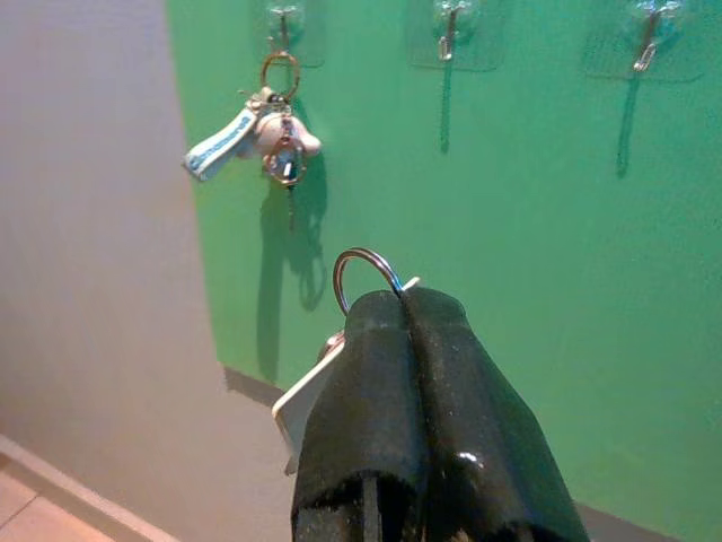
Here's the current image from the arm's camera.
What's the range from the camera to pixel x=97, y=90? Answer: 0.356 meters
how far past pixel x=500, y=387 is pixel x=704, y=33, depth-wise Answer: 0.123 meters
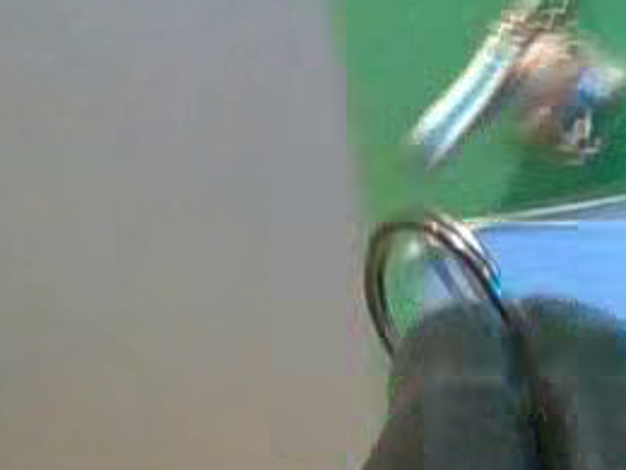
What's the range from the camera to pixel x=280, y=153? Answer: 0.433 meters
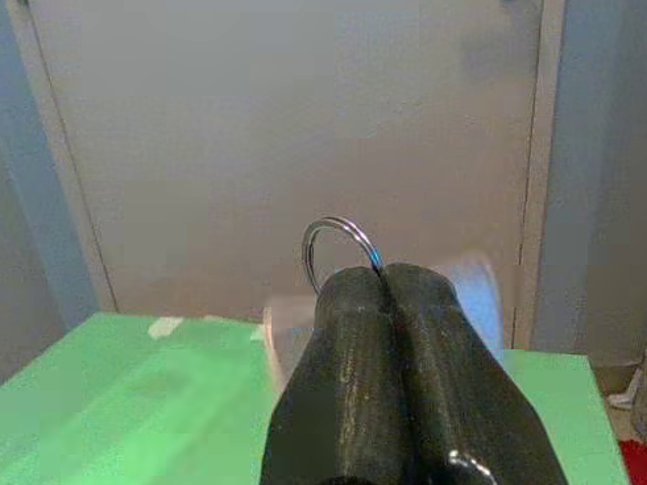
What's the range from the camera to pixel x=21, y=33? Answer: 0.942 meters
